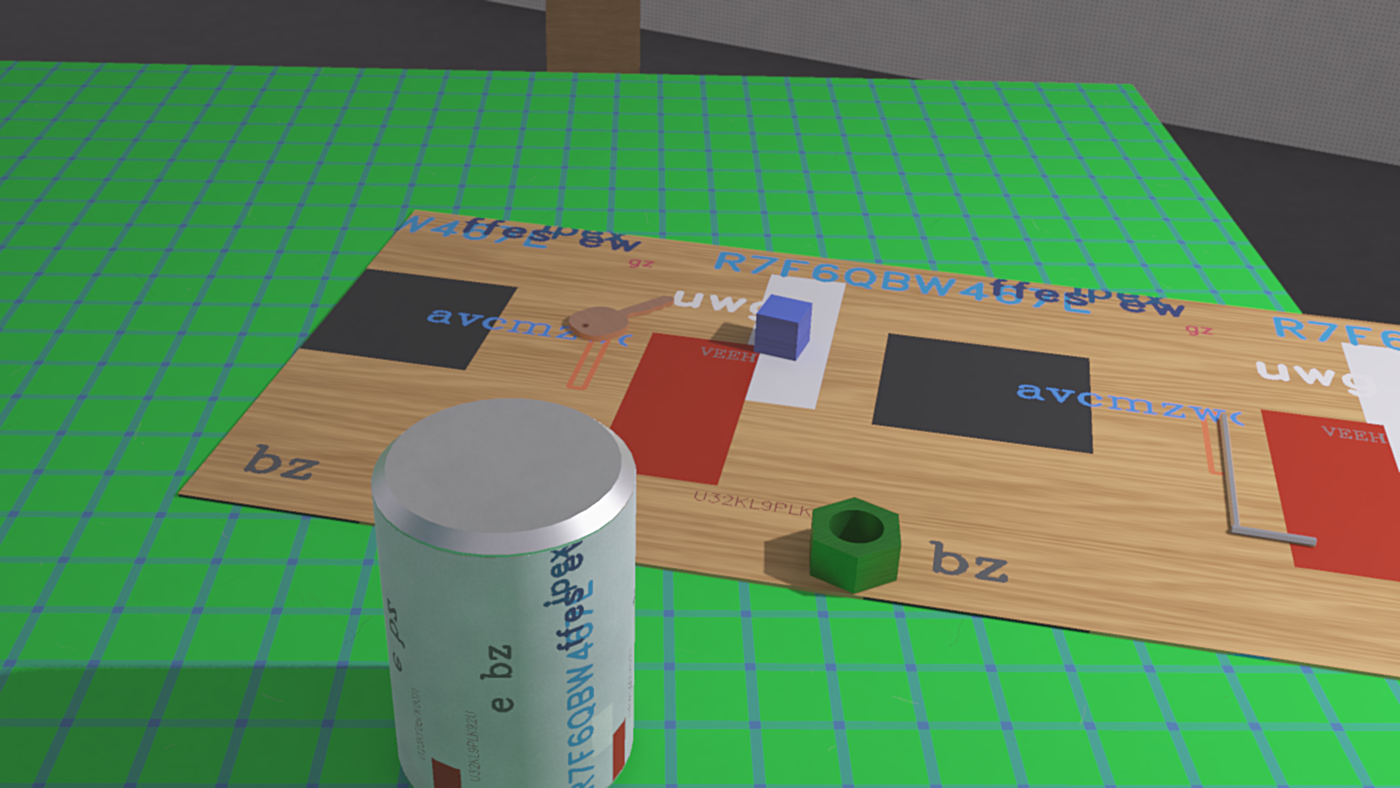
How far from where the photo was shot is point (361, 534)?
1.883ft

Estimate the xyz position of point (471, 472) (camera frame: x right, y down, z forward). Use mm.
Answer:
(-63, 22, 421)

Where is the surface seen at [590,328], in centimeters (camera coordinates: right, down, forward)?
(-5.1, -3.0, 70.1)

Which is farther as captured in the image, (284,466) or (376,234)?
(376,234)

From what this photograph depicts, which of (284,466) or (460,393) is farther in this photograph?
(460,393)

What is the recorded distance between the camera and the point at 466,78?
979mm

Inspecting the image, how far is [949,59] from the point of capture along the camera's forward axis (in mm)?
3446

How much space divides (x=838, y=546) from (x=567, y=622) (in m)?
0.16

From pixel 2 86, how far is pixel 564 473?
686mm

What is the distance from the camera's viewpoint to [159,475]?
602mm

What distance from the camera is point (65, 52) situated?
11.367ft

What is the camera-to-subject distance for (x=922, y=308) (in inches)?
28.91

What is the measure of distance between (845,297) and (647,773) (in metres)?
0.33

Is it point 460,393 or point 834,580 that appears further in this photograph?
point 460,393

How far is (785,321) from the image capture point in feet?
2.23

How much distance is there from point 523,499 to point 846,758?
0.15 m

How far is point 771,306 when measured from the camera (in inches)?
27.14
